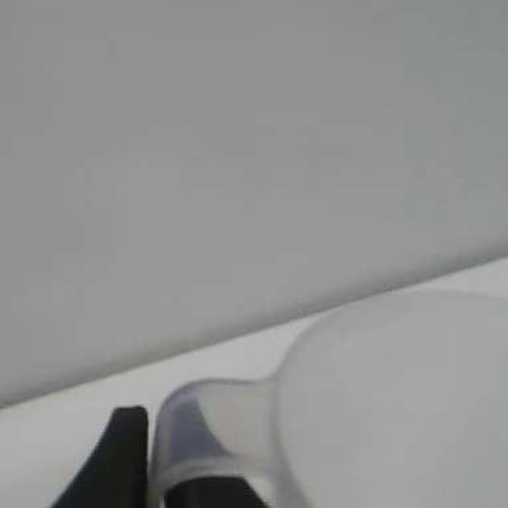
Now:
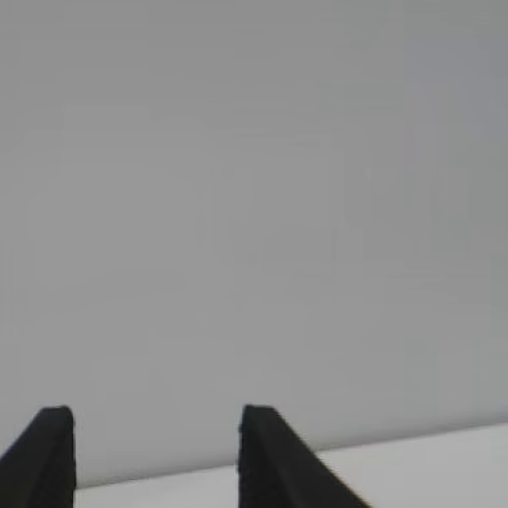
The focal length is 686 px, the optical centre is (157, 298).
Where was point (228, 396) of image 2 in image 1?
out of view
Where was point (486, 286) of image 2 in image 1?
[319, 108]
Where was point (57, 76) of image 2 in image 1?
out of view
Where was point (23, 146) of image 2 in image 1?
out of view
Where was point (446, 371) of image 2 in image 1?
[272, 243]
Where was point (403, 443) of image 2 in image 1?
[222, 351]
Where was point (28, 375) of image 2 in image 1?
out of view
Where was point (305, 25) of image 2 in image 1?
out of view
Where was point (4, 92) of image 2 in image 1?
out of view
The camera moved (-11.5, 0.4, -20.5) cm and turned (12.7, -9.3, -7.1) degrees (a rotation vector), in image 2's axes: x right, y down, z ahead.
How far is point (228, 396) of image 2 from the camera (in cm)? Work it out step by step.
Match in image 1: out of view, so can't triangulate
Estimated depth ~ 56.5 cm
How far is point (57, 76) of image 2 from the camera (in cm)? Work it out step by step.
Match in image 1: out of view, so can't triangulate
Estimated depth ~ 43.1 cm
